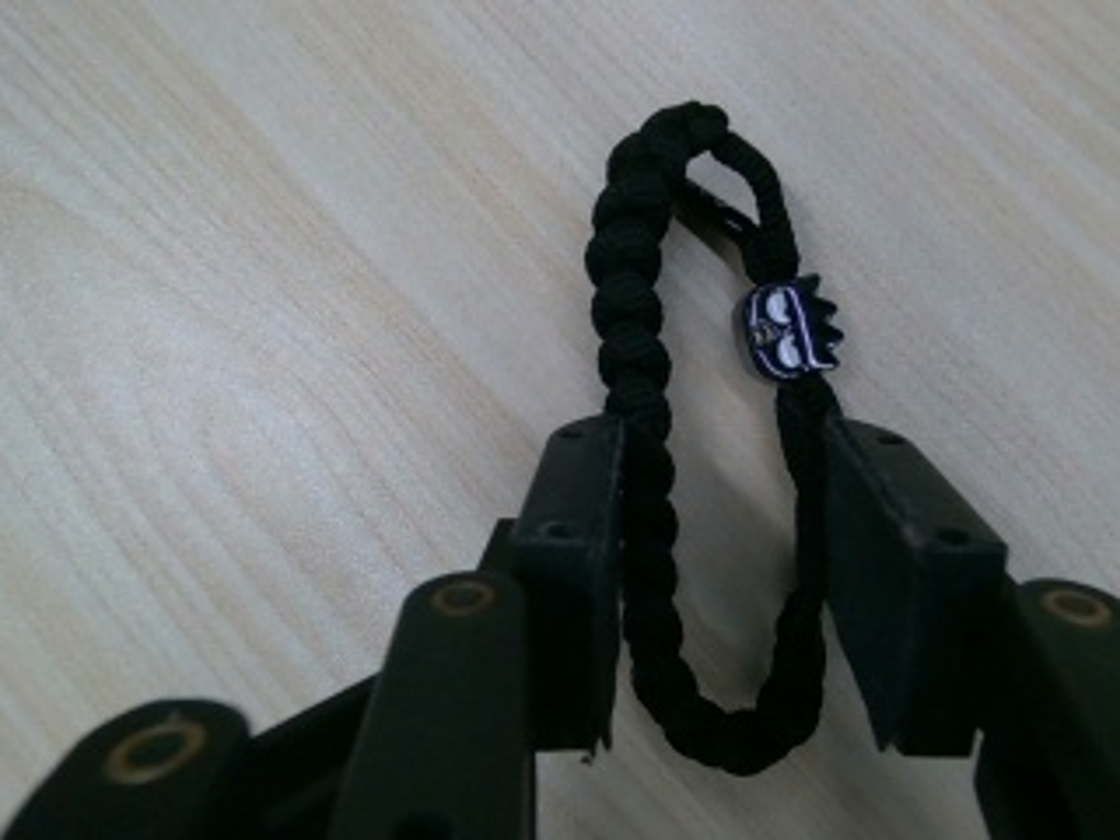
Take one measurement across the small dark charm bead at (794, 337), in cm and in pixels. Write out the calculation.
True size ≈ 1.2 cm
Endpoints: (781, 284), (804, 376)
Apparent size = √((804 − 781)² + (376 − 284)²) = 95 px
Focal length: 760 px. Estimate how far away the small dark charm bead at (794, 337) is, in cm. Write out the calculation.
Distance = focal length × true size / apparent size = 760 × 1.2 / 95 = 9.6 cm
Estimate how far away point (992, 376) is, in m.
0.117
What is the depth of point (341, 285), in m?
0.118
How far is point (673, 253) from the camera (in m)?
0.118
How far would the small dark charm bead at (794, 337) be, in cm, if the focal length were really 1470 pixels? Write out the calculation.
Distance = focal length × true size / apparent size = 1470 × 1.2 / 95 = 18.6 cm
